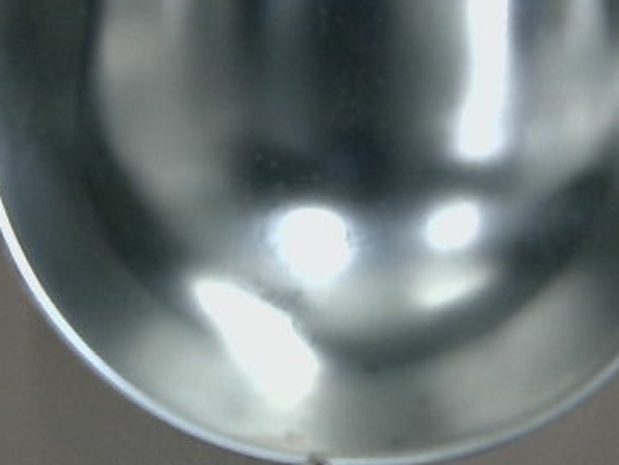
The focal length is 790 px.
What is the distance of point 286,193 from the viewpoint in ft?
0.425

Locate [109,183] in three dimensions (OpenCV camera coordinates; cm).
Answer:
(-3.3, -0.8, 13.0)

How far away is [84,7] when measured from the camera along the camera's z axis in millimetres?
132

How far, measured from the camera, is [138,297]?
4.90 inches

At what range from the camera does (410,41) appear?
0.130m

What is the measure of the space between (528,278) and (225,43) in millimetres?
63

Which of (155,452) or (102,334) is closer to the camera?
(102,334)

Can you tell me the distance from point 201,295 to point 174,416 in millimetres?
20

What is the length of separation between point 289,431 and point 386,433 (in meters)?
0.014

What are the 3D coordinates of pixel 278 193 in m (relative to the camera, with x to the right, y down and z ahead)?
(-0.005, -0.006, 0.129)

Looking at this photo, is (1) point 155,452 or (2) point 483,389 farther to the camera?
(1) point 155,452

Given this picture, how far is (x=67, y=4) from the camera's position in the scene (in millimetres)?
131

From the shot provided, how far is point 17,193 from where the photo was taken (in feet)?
0.413

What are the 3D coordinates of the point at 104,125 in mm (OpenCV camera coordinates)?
(-35, -18, 131)

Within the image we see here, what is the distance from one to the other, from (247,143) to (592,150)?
0.057 meters

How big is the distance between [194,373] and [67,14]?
65 mm

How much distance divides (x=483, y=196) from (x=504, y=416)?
35 millimetres

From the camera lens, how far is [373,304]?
0.410 ft

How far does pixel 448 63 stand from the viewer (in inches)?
5.14

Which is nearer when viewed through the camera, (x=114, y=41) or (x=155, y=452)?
(x=114, y=41)

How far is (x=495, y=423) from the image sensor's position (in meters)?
0.116
